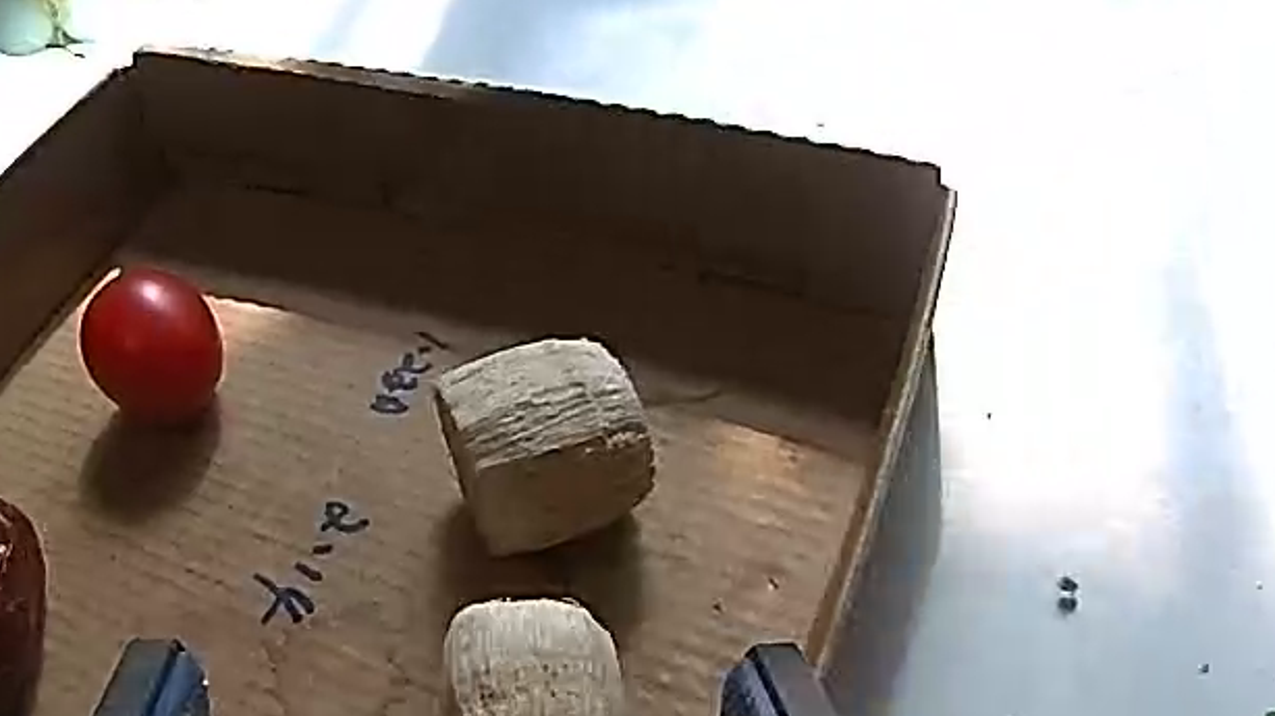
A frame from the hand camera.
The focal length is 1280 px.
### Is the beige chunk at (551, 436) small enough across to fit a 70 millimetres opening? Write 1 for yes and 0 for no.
1

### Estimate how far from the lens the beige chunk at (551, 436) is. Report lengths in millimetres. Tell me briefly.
About 204 millimetres.

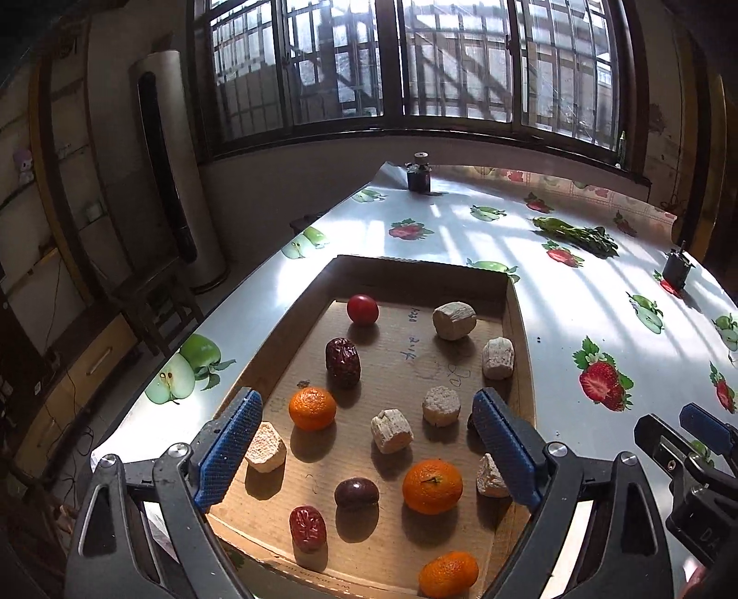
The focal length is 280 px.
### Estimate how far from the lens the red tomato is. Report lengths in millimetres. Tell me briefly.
About 270 millimetres.

